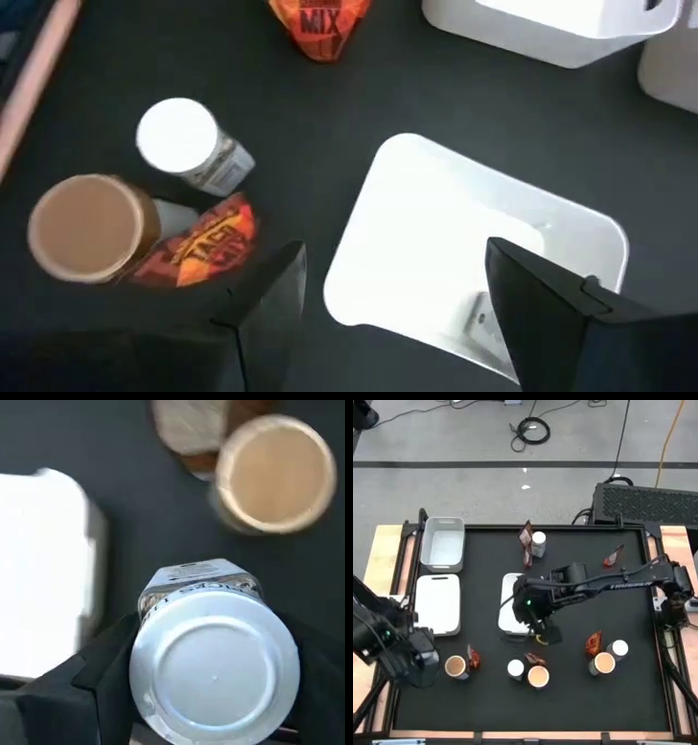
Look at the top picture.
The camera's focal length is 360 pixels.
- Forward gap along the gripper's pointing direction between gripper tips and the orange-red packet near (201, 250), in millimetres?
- 106mm
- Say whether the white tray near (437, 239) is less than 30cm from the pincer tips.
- Yes
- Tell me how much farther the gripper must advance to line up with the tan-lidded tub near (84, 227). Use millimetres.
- 72mm
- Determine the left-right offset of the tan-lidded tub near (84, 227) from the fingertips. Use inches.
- 6.0in to the left
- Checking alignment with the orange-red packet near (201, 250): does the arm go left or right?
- Left
